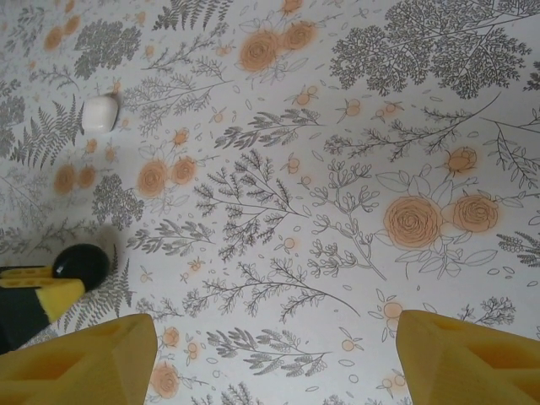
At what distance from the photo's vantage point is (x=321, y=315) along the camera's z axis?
255 millimetres

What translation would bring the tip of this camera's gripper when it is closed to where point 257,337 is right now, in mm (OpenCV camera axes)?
(-13, 77, 179)

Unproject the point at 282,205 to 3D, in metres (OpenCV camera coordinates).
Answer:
(0.008, 0.003, 0.287)

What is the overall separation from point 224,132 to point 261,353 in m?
0.20

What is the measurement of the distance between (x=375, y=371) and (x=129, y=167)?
316mm

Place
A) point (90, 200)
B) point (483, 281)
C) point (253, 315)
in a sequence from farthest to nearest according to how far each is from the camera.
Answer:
point (90, 200)
point (253, 315)
point (483, 281)

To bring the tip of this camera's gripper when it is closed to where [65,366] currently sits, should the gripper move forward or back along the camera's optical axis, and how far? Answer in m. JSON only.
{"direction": "back", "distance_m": 0.022}

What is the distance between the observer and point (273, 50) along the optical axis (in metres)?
0.32

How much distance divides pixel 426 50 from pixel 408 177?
10.6 cm

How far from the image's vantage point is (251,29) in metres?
0.34

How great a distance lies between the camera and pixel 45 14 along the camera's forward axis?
1.680 feet

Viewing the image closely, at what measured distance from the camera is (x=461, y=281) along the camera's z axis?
222 mm

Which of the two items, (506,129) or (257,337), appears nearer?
(506,129)

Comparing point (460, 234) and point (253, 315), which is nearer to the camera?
point (460, 234)

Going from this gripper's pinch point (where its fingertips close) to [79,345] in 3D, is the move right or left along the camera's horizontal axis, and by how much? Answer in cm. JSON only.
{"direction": "left", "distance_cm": 4.4}

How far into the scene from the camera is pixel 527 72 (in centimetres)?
23.0

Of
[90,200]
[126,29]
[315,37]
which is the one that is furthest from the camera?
[126,29]

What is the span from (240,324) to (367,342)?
0.345 ft

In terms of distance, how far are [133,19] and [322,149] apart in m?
0.32

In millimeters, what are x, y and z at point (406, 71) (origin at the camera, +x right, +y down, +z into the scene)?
(108, -106, 265)

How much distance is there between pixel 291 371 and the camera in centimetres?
25.6

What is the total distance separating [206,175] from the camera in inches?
12.82

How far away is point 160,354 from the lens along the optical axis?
1.008ft

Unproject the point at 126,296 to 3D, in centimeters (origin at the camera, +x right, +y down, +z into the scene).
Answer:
(-15.1, 9.7, 33.8)

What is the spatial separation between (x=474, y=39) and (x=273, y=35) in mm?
176

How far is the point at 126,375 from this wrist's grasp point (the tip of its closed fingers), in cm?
3.9

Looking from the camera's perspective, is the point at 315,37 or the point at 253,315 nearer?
the point at 253,315
